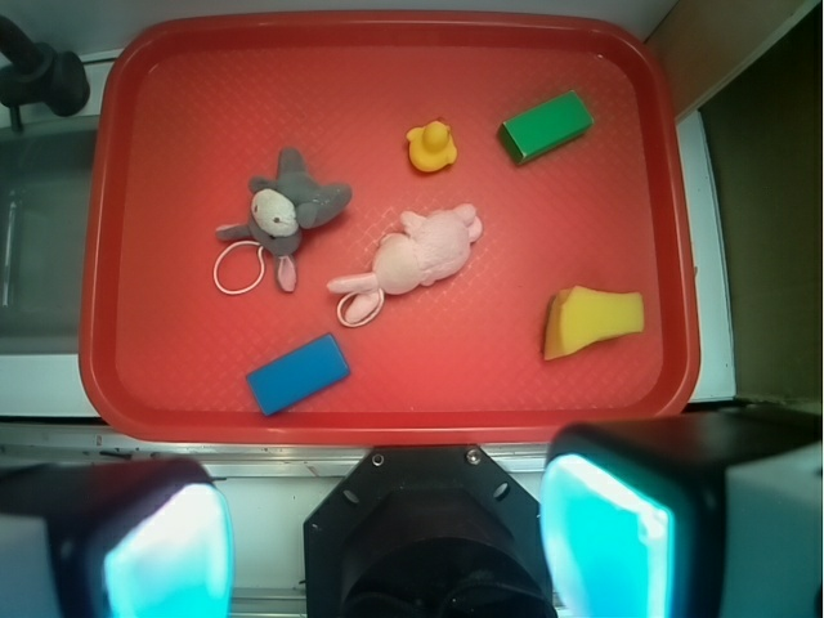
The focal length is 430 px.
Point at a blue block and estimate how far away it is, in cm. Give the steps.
Pixel: (298, 375)
Edges: (255, 397), (341, 352)
Size in the image = sqrt((341 - 255)**2 + (397 - 352)**2) = 97 px
Physical size ~ 5.9 cm
Distance from the camera = focal length * physical size / size in the image = 430 * 5.9 / 97 = 26.2 cm
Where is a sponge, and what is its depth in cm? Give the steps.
Pixel: (591, 322)
Edges: (545, 329), (641, 298)
Size in the image = sqrt((641 - 545)**2 + (329 - 298)**2) = 101 px
Physical size ~ 6.4 cm
Distance from the camera = focal length * physical size / size in the image = 430 * 6.4 / 101 = 27.2 cm
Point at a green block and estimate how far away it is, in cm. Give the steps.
Pixel: (547, 128)
Edges: (535, 105), (555, 146)
Size in the image = sqrt((555 - 535)**2 + (146 - 105)**2) = 46 px
Physical size ~ 3.1 cm
Distance from the camera = focal length * physical size / size in the image = 430 * 3.1 / 46 = 29.0 cm
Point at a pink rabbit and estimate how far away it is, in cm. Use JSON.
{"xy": [419, 259], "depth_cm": 25.4}
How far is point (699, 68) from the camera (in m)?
0.253
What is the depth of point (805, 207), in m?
0.229
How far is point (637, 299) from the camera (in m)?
0.263
